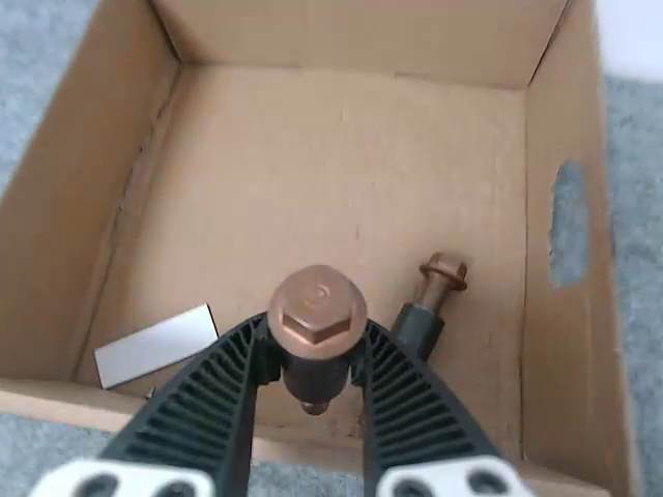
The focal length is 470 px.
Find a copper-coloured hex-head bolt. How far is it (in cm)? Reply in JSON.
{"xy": [316, 315], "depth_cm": 10.7}
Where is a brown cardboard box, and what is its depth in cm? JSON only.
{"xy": [224, 145], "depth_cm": 23.7}
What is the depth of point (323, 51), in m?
0.23
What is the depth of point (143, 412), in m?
0.09
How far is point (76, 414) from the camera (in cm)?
12.8
